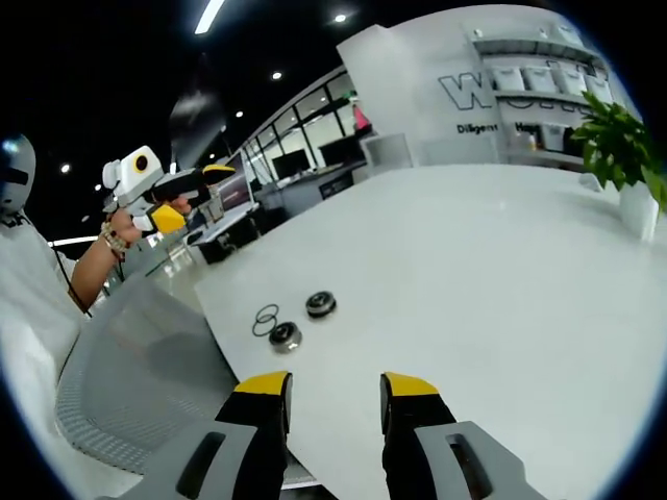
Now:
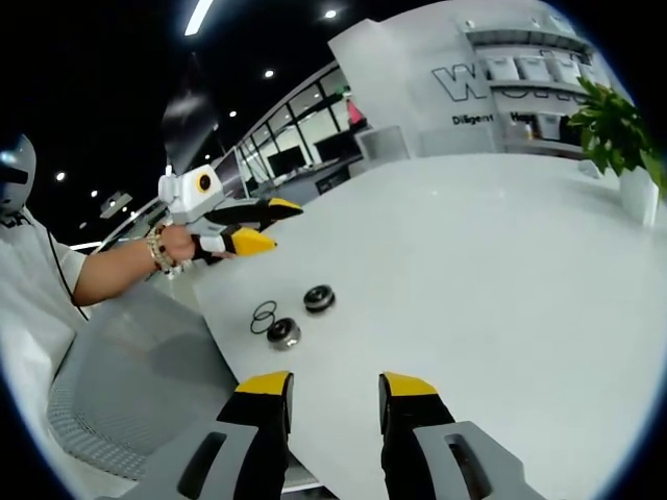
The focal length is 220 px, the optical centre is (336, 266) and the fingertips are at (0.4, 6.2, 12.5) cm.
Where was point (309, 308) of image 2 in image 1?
[310, 313]
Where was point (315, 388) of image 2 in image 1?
[315, 391]
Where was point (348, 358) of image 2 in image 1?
[348, 363]
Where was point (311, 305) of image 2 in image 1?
[312, 310]
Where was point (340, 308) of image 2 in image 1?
[340, 313]
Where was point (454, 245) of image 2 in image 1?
[454, 255]
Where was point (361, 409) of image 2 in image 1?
[361, 413]
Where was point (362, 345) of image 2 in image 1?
[362, 350]
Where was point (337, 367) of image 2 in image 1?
[337, 370]
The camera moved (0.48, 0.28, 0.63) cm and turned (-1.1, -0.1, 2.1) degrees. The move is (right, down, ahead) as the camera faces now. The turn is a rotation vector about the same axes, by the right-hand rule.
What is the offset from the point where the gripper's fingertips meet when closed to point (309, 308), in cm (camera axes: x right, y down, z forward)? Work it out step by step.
In image 1: (310, 313)
Lens distortion: small
With the camera's turn undone = (310, 313) rotated by (1.1, 0.1, -2.1) degrees = (312, 310)
Parallax in x = 312 − 309 = 3 px, too small to triangulate
Estimated depth ≈ 28.5 cm
Right of the camera ≈ -3.6 cm
Down from the camera ≈ 5.6 cm
From the fingertips = (right, down, depth) − fingertips = (-3.6, 5.6, 28.5) − (0.4, 6.2, 12.5) = (-4.0, -0.6, 16.0) cm
Between the fingers? no
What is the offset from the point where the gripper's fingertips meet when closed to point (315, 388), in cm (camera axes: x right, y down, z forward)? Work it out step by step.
In image 1: (315, 391)
Lens distortion: too large to triangulate
Estimated depth ≈ 19.2 cm
Right of the camera ≈ -2.0 cm
Down from the camera ≈ 11.9 cm
From the fingertips = (right, down, depth) − fingertips = (-2.0, 11.9, 19.2) − (0.4, 6.2, 12.5) = (-2.4, 5.7, 6.7) cm
Between the fingers? no
